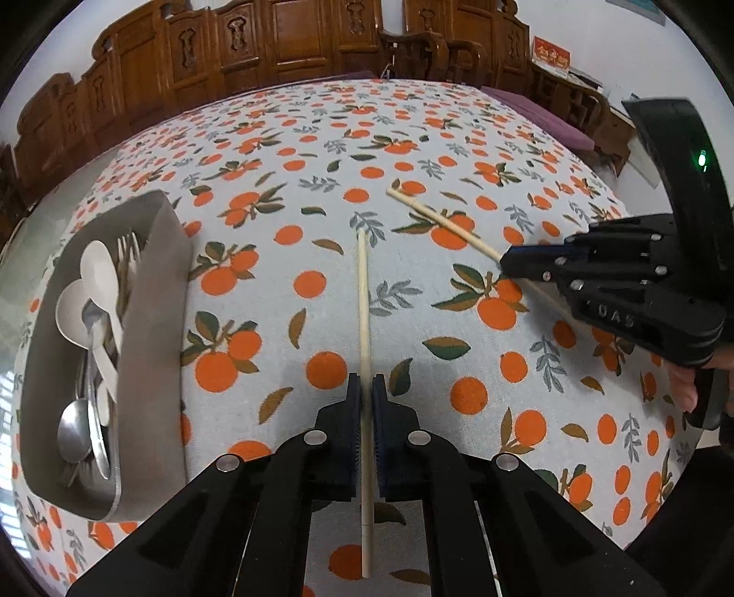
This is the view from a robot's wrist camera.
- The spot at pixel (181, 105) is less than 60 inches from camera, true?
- Yes.
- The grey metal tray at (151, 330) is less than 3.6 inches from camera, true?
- No.
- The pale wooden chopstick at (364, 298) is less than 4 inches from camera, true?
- No.
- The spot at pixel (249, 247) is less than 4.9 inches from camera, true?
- No.
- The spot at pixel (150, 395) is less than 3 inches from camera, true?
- No.
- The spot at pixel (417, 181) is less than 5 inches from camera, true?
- No.
